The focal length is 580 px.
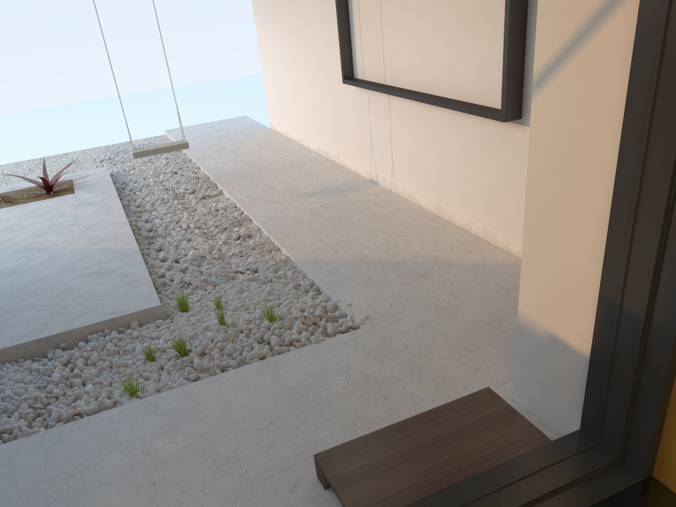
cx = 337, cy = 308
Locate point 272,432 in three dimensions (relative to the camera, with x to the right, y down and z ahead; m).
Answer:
(-0.25, 0.47, 2.20)

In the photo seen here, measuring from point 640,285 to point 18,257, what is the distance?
376cm

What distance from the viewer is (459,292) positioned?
300 cm

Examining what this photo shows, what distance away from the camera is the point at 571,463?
5.67 ft

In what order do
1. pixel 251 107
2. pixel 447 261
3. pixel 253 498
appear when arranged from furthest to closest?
pixel 251 107
pixel 447 261
pixel 253 498

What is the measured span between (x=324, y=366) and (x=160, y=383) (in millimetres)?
747

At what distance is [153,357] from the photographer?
108 inches

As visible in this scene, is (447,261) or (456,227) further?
(456,227)

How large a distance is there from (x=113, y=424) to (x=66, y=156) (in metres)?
5.58

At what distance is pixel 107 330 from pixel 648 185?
99.7 inches

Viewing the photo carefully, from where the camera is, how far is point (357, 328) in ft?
9.29

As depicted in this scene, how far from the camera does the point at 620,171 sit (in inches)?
56.6

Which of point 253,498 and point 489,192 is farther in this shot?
point 489,192

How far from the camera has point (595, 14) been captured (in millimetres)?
1418

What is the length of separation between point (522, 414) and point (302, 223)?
2.35 metres

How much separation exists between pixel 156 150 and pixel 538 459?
4.12 metres

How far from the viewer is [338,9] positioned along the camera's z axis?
423cm

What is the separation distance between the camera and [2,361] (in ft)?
9.38

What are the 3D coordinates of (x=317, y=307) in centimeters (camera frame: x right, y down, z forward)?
(-10, -1, 299)

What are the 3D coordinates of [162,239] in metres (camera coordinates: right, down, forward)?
(-1.27, -0.50, 4.22)

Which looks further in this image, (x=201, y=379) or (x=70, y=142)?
(x=70, y=142)

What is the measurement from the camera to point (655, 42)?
49.6 inches

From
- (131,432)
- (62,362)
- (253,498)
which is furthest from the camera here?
(62,362)
